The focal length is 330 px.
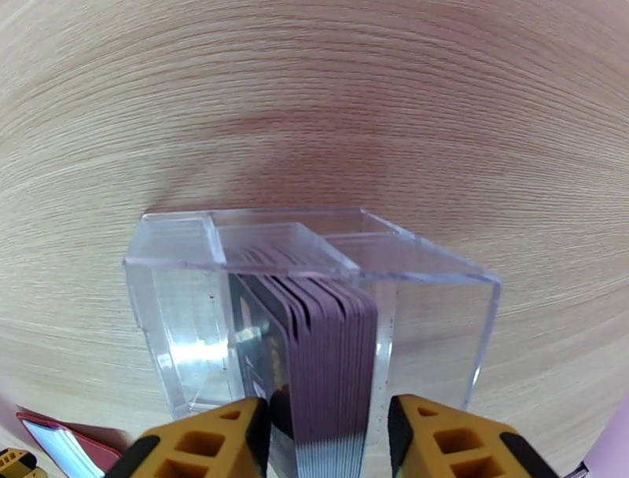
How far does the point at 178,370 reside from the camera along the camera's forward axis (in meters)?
0.15

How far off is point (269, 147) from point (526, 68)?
4.75 inches

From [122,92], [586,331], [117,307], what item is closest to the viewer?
[122,92]

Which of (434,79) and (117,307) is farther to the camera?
(117,307)

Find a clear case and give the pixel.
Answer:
(440,314)

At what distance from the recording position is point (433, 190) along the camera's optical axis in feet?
0.42

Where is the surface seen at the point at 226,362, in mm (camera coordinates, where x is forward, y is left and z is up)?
(146, 47, -55)

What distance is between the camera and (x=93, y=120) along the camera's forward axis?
107 millimetres

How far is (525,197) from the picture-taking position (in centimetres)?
13.0

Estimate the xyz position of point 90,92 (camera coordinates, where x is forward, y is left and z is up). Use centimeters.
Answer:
(10.3, 10.4, 6.8)

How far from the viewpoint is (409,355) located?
0.15 meters

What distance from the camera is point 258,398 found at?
0.277 ft

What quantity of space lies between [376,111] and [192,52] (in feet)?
0.25

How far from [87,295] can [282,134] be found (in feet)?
0.41

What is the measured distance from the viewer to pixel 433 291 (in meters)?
0.14

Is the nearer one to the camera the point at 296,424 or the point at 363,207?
the point at 296,424

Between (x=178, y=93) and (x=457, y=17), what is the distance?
118 millimetres

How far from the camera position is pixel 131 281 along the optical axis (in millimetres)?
130
